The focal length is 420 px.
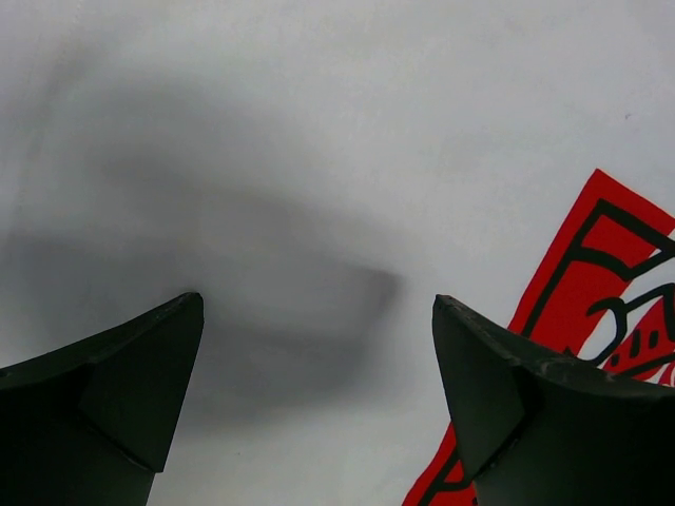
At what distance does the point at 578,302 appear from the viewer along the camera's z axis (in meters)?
0.205

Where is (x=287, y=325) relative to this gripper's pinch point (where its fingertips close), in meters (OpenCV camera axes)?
(-0.011, 0.010, 0.014)

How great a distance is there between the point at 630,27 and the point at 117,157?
198 millimetres

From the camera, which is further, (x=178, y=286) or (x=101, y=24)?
(x=178, y=286)

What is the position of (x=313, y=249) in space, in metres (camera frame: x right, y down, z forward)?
(-0.006, -0.003, 0.156)

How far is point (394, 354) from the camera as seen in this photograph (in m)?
0.183

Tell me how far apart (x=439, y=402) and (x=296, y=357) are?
0.079 meters

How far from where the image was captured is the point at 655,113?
180 mm

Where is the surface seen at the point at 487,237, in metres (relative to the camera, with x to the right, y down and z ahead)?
(0.068, -0.008, 0.177)

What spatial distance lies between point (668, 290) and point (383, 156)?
0.185 m

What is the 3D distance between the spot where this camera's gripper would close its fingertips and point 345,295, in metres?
0.021

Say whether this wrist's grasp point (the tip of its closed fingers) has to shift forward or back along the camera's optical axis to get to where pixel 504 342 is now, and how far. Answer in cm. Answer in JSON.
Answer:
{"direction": "back", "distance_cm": 5.3}

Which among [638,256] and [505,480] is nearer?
[505,480]

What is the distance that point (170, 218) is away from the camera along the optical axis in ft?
0.454

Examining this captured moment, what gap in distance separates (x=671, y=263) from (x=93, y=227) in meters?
0.268

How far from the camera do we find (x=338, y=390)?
18.1 centimetres

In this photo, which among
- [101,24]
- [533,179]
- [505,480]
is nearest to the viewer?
[505,480]

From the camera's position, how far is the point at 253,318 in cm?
15.9

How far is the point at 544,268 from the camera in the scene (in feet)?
0.628

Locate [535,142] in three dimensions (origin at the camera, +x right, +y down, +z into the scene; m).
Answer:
(0.084, -0.047, 0.168)

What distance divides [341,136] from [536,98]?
8.2 cm

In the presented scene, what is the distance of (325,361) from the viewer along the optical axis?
0.174 metres

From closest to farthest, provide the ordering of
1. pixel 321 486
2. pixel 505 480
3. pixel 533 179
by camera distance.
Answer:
pixel 505 480, pixel 533 179, pixel 321 486

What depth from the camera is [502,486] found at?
0.088 meters

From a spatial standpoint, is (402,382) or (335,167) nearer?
(335,167)

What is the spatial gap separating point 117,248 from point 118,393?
59 mm

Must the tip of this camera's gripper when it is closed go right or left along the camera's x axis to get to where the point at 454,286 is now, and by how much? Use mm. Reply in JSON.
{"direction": "right", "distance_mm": 59}
